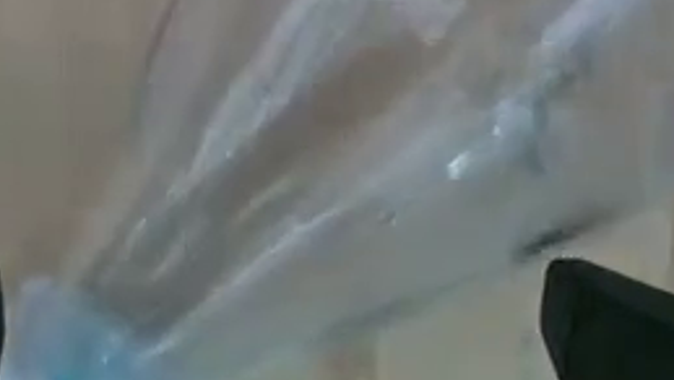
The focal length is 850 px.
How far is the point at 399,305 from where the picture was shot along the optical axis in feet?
0.454

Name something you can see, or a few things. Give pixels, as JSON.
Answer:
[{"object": "clear bottle", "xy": [399, 136]}]

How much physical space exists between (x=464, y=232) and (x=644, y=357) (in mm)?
44

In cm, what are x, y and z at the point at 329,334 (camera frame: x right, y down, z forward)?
(-0.2, 2.3, 13.8)

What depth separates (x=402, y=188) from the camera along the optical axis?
0.433 feet

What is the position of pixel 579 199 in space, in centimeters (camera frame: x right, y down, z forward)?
(3.6, 0.1, 13.6)

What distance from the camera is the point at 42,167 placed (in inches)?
4.93

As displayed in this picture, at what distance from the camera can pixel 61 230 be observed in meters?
0.129

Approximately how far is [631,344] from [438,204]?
0.141ft

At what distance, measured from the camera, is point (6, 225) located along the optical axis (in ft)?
0.418

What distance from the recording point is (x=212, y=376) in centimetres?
13.8

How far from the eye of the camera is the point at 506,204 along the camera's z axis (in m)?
0.135

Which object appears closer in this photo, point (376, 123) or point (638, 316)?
point (638, 316)

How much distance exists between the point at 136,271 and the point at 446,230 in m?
0.048

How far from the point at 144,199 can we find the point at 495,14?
59 millimetres

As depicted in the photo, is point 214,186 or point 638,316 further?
point 214,186

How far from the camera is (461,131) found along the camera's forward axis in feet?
0.427
